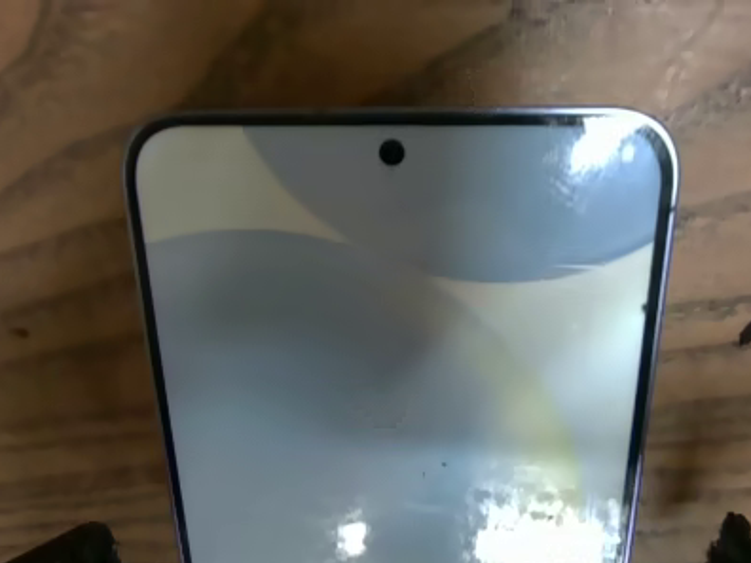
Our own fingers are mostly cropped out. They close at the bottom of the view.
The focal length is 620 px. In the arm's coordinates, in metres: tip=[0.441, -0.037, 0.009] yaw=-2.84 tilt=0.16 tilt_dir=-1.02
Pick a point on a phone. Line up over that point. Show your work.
Phone: at (406, 380)
Going straight down, the gripper lands at: (420, 538)
Gap right in the image ≈ -0.003 m
Gap up in the image ≈ 0.028 m
Image right, in the arm's axes = (cos(yaw), sin(yaw)) = (cos(-2.84), sin(-2.84)) = (-0.955, -0.297)
Image up, in the arm's axes = (-sin(yaw), cos(yaw)) = (0.297, -0.955)
Move = gap right × image right + gap up × image up = -0.003 × (-0.955, -0.297) + 0.028 × (0.297, -0.955) = (0.011, -0.026) m
Target = tip + move = (0.441, -0.037) + (0.011, -0.026) = (0.452, -0.063) m
Distance to move = √(0.011² + (-0.026)²) = 0.028 m
Lined up before moving (within 0.02 m)? 0.028 ≥ 0.02, so no
